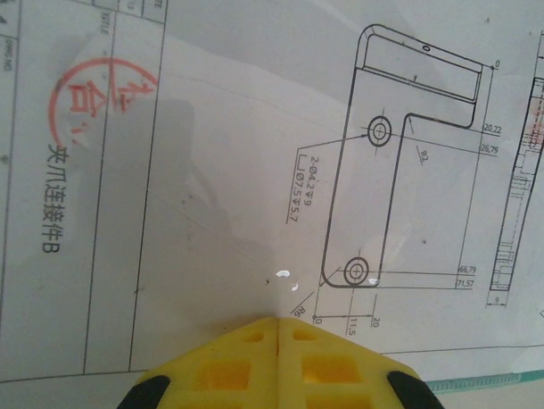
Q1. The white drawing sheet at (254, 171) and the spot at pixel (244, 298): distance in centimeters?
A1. 3.2 centimeters

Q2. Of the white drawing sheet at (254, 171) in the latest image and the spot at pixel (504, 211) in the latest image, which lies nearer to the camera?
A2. The white drawing sheet at (254, 171) in the latest image

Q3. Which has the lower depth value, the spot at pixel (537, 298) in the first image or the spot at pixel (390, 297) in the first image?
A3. The spot at pixel (390, 297) in the first image

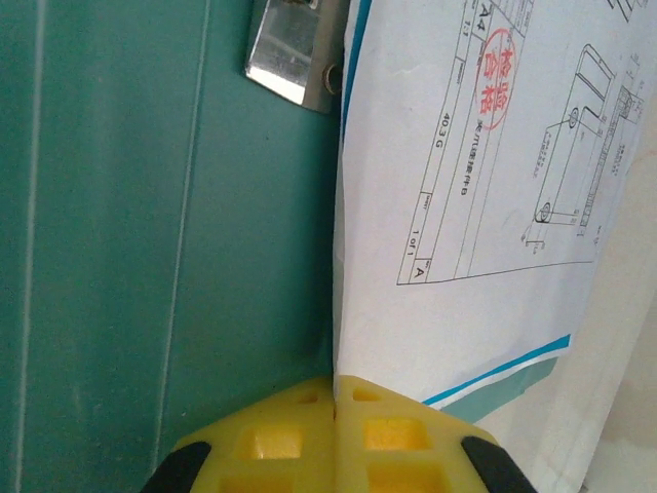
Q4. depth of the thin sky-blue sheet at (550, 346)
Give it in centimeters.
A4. 21.4 centimeters

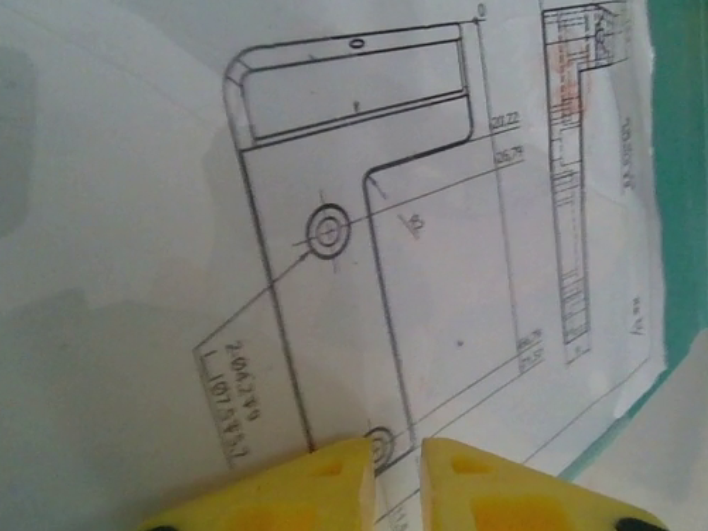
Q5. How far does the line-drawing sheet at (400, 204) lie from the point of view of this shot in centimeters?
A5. 9.5 centimeters

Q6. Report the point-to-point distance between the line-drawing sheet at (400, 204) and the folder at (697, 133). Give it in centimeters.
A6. 12.2 centimeters

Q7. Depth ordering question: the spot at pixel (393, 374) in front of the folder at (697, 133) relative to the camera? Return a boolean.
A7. True

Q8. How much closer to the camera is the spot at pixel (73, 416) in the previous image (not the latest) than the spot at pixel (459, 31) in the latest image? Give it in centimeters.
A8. 3.5 centimeters

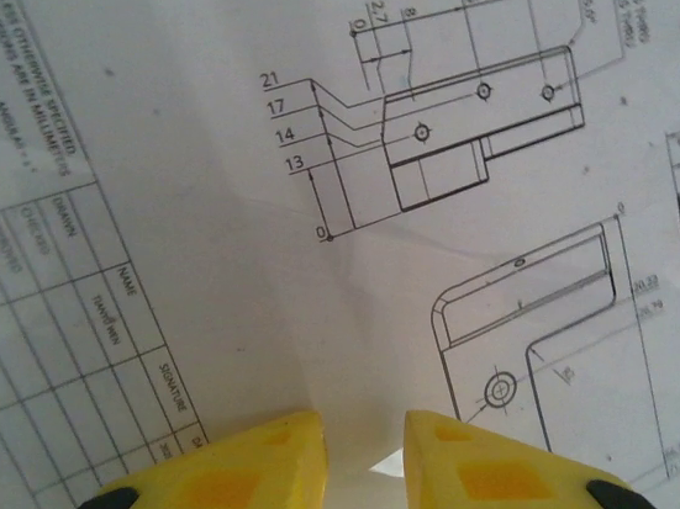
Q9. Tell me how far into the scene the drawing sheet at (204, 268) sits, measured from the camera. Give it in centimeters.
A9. 8.5 centimeters

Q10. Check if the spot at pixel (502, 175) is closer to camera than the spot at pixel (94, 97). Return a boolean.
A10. False

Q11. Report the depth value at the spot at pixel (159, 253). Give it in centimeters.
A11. 8.2 centimeters

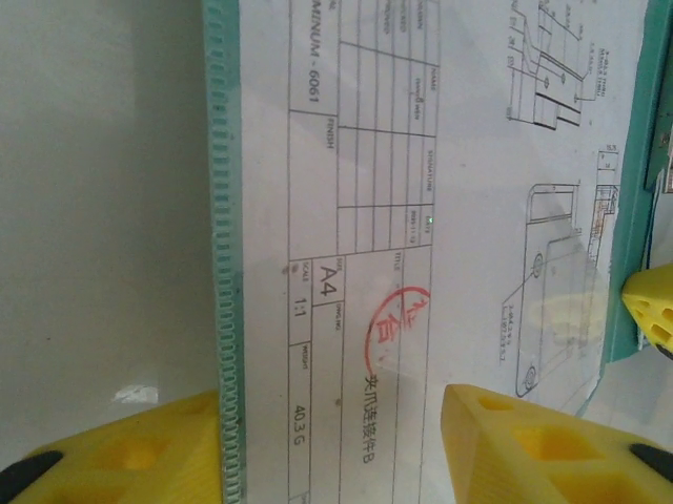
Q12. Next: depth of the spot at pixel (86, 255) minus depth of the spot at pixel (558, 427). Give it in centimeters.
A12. 2.6 centimeters

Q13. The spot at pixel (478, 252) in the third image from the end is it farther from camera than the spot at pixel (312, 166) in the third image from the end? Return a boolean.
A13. True

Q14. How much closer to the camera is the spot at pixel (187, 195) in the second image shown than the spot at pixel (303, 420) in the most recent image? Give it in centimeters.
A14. 3.3 centimeters

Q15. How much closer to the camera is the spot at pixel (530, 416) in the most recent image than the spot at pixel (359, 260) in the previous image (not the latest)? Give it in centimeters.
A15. 2.0 centimeters

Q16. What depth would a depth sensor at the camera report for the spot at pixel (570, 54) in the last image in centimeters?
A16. 17.4 centimeters

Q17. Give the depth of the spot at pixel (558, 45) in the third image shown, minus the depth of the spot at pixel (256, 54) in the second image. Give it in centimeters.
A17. 5.0 centimeters

